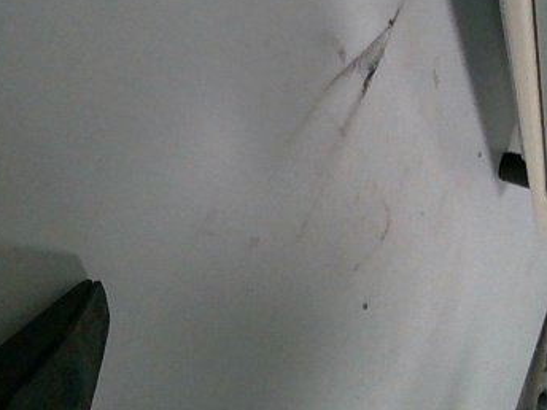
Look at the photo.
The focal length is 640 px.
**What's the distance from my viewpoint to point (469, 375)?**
414 millimeters

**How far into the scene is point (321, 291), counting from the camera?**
180 millimeters

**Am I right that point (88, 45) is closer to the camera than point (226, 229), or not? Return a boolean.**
true

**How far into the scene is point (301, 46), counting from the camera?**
134 millimeters

